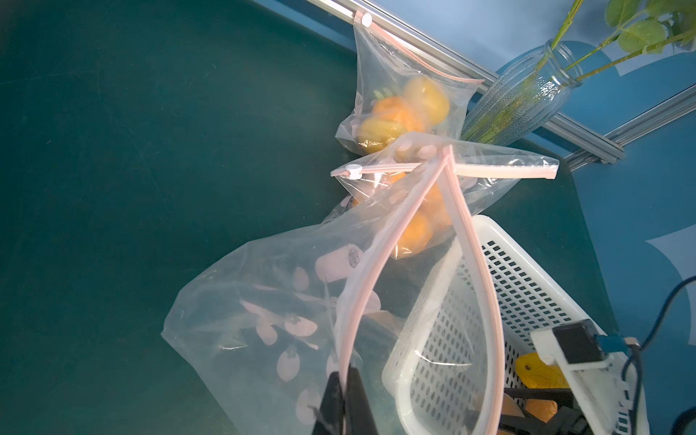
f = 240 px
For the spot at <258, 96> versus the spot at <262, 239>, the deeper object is the spot at <258, 96>.
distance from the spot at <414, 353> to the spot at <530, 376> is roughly 27.8 cm
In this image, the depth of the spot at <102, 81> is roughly 27.9 cm.
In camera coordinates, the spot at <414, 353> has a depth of 22.9 cm.
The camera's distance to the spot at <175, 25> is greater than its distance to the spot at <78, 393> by 12.9 cm.
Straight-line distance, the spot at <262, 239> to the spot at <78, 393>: 19.4 cm.
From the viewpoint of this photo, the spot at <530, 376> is 36.9 cm away.
